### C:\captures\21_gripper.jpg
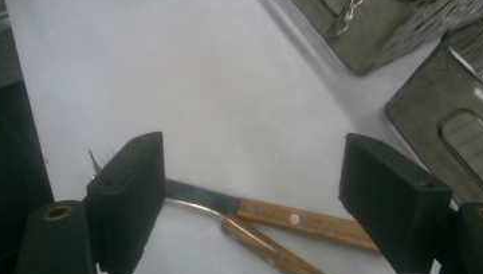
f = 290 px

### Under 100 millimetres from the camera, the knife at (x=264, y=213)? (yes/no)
no

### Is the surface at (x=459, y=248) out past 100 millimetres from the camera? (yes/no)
no

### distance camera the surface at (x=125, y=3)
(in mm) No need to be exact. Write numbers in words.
two hundred seventy-one millimetres

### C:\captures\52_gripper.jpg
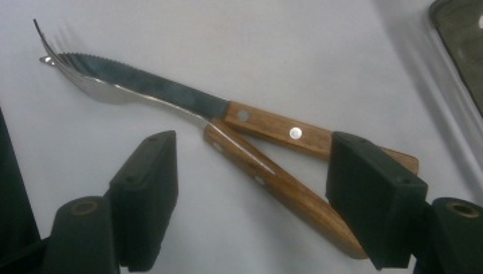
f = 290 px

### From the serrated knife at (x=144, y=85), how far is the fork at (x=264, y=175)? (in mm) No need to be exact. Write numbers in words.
eighty millimetres

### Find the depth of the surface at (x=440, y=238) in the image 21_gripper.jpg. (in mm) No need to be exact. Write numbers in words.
sixty-nine millimetres

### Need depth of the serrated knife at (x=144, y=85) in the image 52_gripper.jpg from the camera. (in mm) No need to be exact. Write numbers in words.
one hundred fifty-five millimetres

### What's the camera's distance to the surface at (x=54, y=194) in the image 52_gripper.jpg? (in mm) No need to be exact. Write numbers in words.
one hundred forty-six millimetres

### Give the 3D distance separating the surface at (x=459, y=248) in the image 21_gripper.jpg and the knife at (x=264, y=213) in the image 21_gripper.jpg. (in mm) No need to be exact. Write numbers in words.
one hundred thirty millimetres

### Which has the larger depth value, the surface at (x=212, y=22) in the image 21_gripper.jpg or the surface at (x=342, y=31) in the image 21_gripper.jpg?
the surface at (x=212, y=22) in the image 21_gripper.jpg

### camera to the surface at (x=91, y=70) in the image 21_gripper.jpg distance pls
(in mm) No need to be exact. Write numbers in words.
two hundred forty-two millimetres

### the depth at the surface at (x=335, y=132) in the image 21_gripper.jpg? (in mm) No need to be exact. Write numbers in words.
two hundred eighteen millimetres

